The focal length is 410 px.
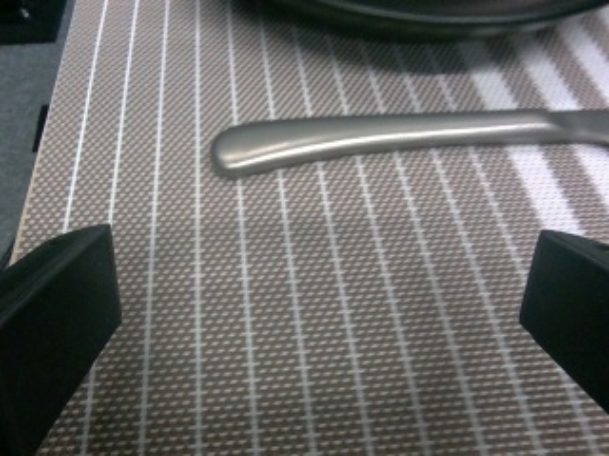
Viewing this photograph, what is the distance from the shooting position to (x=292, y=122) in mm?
135

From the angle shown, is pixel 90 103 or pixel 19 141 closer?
pixel 90 103

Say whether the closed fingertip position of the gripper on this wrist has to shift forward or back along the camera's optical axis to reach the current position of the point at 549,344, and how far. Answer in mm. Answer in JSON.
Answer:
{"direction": "back", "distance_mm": 29}

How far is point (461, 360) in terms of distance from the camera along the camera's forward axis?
0.105m

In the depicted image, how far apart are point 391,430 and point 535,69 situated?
0.143m

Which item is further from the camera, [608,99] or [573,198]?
[608,99]

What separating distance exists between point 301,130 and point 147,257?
0.062m

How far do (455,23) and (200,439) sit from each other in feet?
0.447

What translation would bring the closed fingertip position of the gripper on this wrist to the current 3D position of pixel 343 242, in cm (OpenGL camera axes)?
(0.8, 0.3, -0.5)

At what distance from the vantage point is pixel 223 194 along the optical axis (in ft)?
0.408

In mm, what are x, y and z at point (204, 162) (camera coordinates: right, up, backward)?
(-32, 21, -130)

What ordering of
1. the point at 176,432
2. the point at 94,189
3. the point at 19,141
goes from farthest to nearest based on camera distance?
the point at 19,141
the point at 94,189
the point at 176,432

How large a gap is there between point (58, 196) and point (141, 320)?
1.94 inches

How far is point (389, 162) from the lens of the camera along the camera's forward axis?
13.4cm

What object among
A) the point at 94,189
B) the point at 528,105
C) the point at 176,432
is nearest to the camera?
the point at 176,432

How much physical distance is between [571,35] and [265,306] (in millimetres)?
168

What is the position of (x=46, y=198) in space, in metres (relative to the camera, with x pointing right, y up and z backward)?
(-0.078, 0.009, -0.120)

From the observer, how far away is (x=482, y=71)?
6.26 inches

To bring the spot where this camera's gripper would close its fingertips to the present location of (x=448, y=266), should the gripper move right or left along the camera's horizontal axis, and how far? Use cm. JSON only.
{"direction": "right", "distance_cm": 3.7}

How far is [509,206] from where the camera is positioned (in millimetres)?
129

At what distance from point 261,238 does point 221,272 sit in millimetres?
15

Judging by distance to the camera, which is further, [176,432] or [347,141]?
[347,141]

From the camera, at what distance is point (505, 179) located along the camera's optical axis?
134 mm

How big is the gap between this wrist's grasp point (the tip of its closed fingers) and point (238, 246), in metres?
0.022

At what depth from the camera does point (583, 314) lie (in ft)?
0.254

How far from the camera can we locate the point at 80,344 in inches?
2.80

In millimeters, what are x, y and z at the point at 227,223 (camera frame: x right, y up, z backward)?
(-23, 1, -119)
